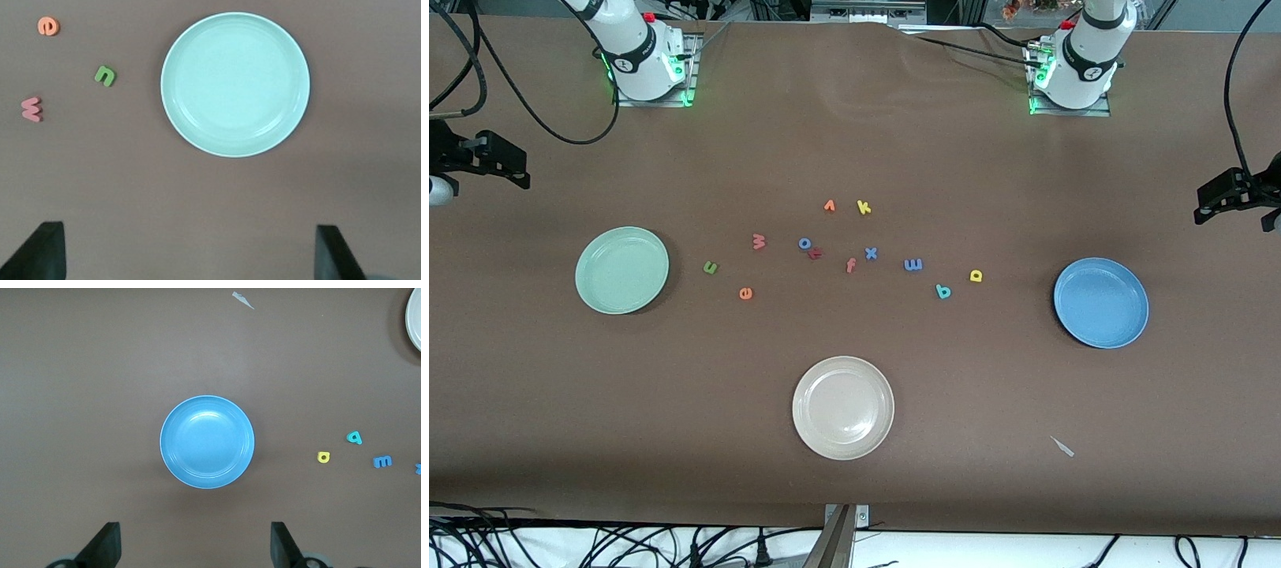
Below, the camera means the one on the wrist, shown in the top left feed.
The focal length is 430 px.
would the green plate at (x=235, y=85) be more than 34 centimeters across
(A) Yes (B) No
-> B
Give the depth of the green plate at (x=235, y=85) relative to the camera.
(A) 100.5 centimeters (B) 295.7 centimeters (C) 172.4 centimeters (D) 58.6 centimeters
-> D
